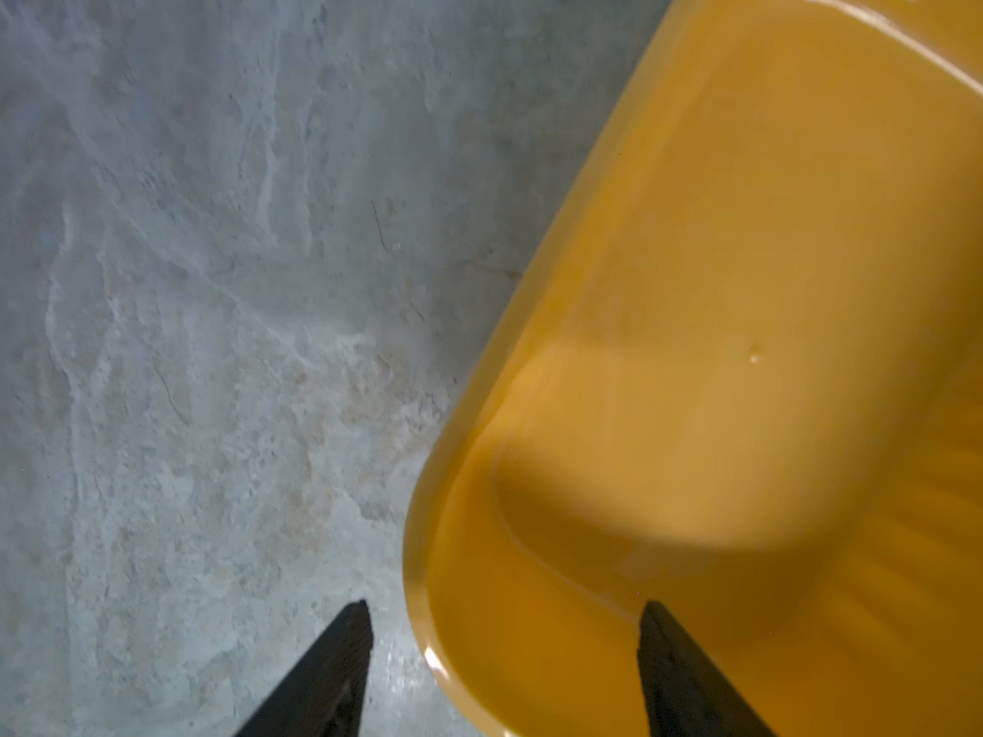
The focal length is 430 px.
From the fingertips, the distance to the yellow plastic tub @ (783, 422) comes to 5.0 inches.
